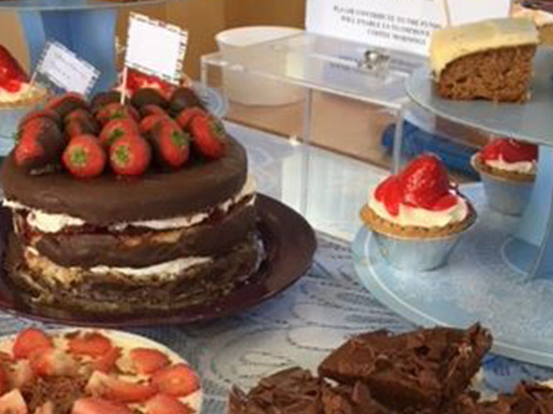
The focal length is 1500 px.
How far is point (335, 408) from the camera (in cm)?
89.0
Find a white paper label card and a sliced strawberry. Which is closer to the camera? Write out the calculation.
White paper label card: at (155, 47), depth ≈ 119.3 cm
Sliced strawberry: at (119, 388), depth ≈ 97.6 cm
Depths: 97.6 < 119.3
Closer to the camera: sliced strawberry
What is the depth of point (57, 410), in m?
0.959
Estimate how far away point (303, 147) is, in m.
1.549
